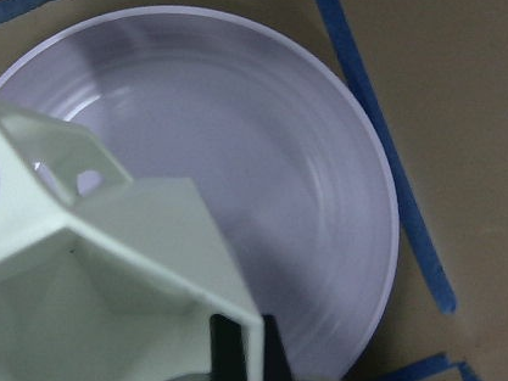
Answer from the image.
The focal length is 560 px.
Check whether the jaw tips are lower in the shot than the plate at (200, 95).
yes
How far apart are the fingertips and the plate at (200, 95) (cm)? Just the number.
11.0
